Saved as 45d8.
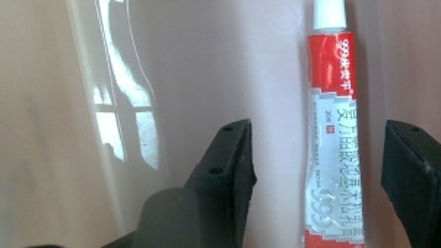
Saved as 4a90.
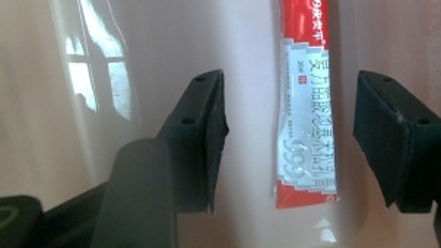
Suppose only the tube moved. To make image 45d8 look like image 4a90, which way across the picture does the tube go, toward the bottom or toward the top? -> toward the top
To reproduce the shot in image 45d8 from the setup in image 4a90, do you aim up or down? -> up
